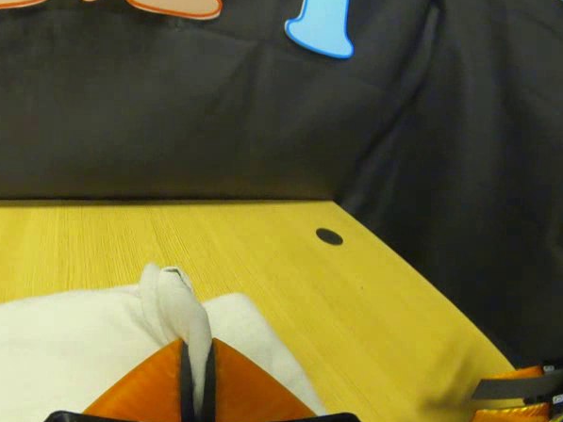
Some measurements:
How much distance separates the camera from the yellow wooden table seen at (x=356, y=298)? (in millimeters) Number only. 422
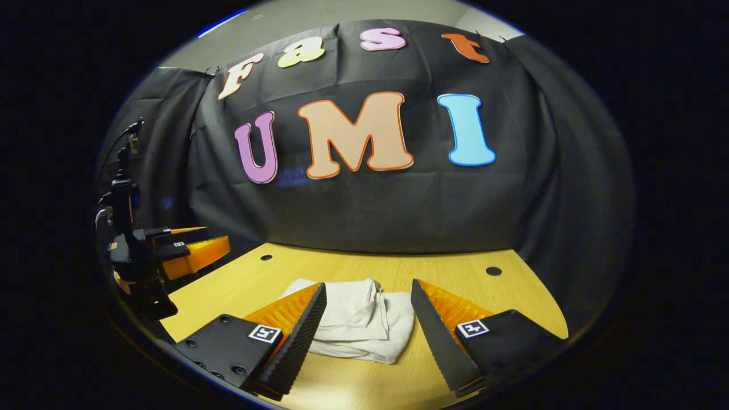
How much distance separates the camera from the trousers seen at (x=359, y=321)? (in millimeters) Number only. 309
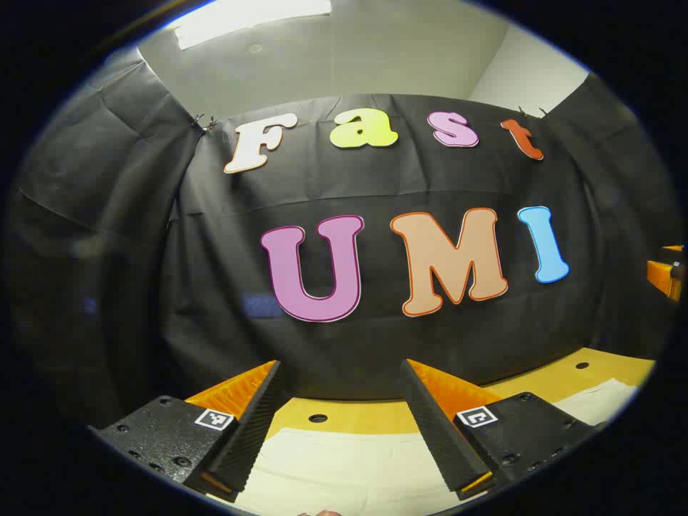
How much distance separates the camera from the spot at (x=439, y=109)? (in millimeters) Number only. 635
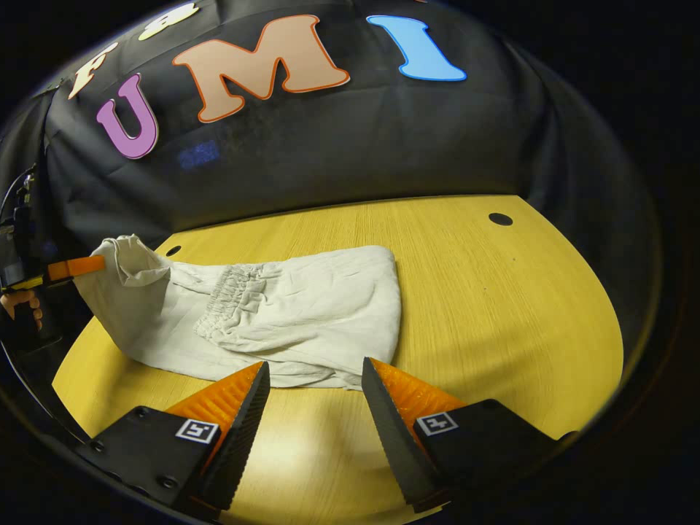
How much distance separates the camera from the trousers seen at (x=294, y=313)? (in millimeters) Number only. 276
